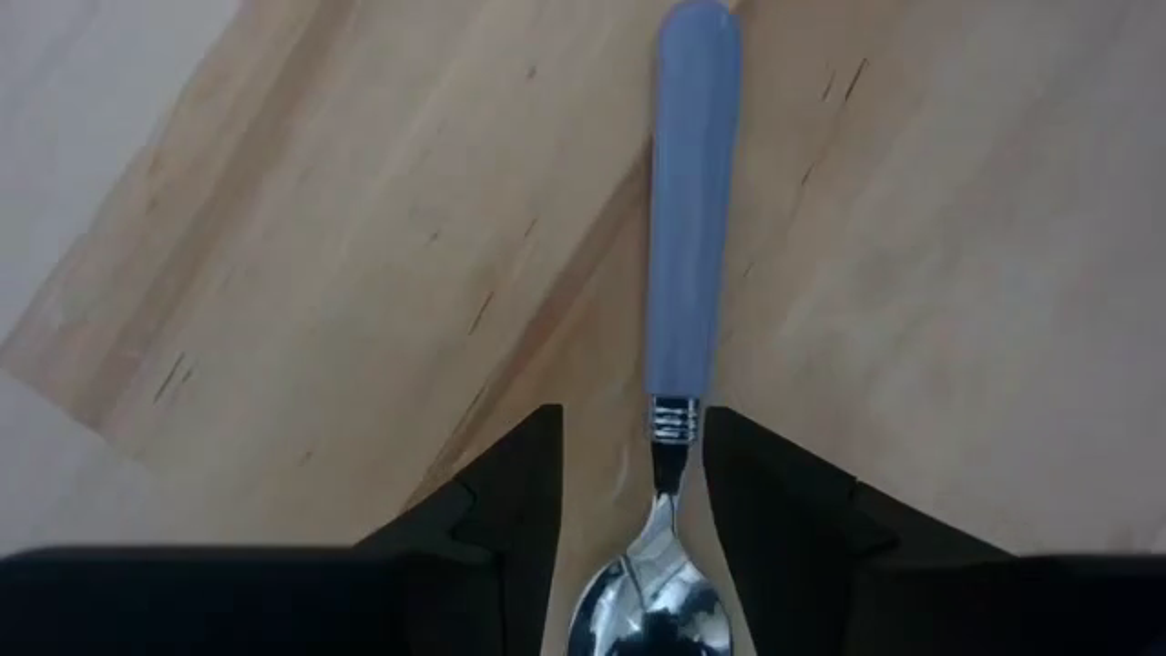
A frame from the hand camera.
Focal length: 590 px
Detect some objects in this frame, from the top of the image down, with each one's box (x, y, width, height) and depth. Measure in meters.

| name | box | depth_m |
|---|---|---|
| spoon with blue handle | [567, 0, 175, 656] | 0.122 |
| wooden board | [0, 0, 1166, 651] | 0.130 |

